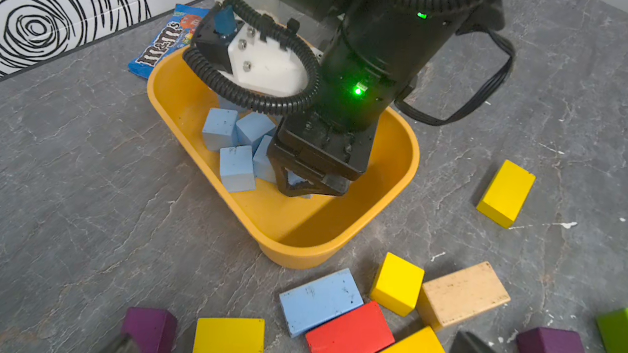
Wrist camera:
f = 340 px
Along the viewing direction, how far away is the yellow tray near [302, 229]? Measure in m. About 0.302 meters.
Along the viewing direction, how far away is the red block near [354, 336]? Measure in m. About 0.246 meters.
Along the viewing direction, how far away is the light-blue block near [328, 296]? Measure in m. About 0.261 meters.
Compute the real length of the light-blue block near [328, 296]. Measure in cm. About 5.9 centimeters.
